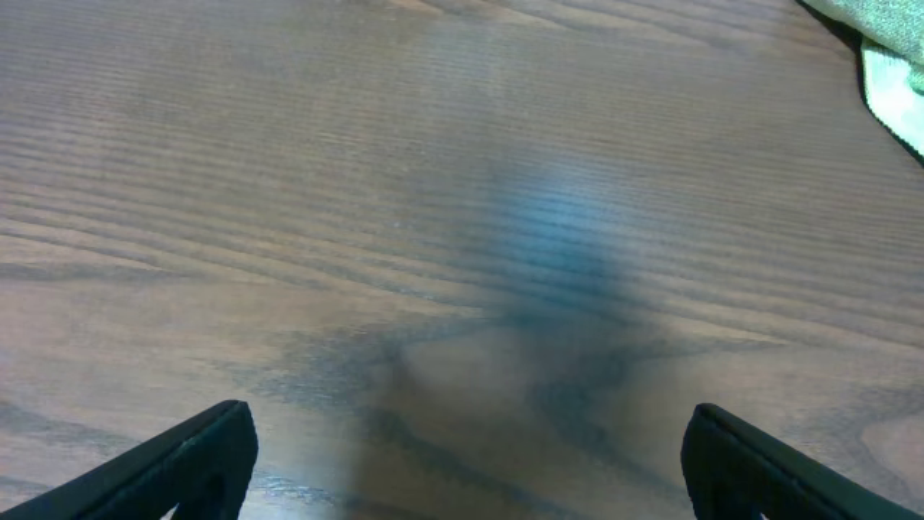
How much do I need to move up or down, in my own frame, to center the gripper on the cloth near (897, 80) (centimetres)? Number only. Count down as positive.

-4.8

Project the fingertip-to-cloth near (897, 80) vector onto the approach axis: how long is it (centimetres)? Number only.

21.5

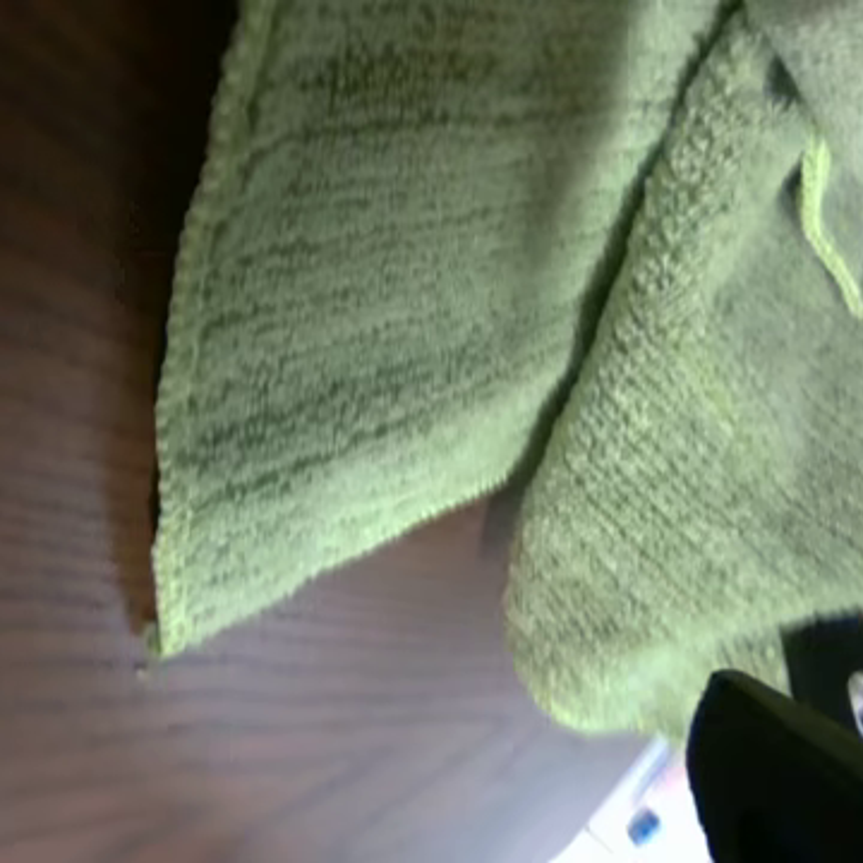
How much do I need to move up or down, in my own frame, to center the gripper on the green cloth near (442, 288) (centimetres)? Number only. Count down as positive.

-3.9

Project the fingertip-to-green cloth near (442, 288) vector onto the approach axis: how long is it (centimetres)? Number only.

4.8

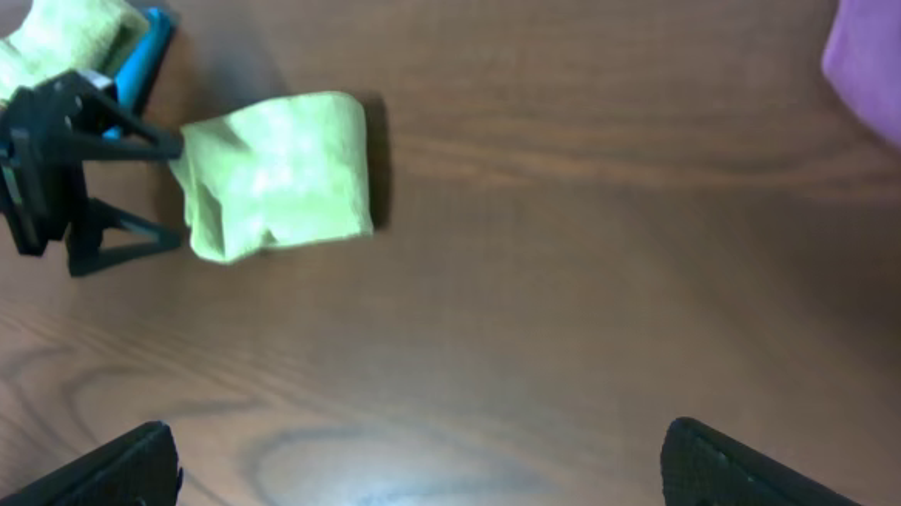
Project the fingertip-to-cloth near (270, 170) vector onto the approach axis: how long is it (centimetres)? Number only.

29.4

